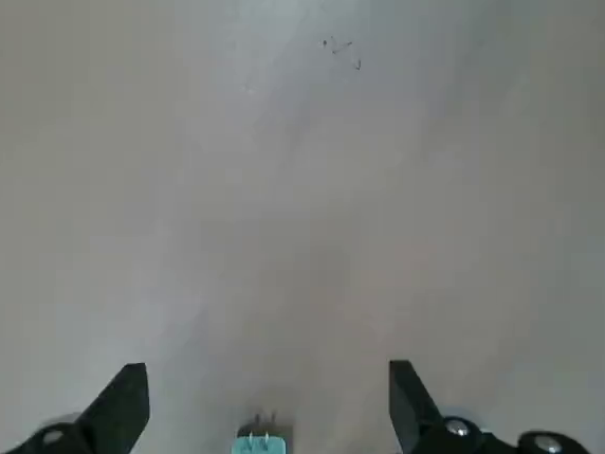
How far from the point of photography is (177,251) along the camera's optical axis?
30.7 cm

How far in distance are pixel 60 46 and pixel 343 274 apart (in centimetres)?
25.8

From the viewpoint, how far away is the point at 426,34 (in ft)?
0.949

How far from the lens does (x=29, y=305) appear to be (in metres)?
0.306

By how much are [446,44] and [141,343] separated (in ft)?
1.052

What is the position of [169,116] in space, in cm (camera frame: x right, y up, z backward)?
(-9.4, 7.8, -28.7)

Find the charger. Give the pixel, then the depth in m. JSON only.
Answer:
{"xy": [262, 452], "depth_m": 0.324}

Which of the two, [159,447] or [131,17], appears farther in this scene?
[159,447]

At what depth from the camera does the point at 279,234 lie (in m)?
0.310

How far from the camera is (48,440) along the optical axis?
0.094 m

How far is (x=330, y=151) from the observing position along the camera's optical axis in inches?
11.83

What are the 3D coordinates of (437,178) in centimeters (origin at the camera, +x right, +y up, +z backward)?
(10.2, 3.7, -31.1)

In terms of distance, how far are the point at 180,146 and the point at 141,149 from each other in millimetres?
28

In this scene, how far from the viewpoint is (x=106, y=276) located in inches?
12.05

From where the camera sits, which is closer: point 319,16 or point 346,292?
point 319,16

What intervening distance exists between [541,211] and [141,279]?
31.4 cm

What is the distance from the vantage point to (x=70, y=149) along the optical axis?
286 mm

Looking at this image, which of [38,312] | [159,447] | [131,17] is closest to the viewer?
[131,17]
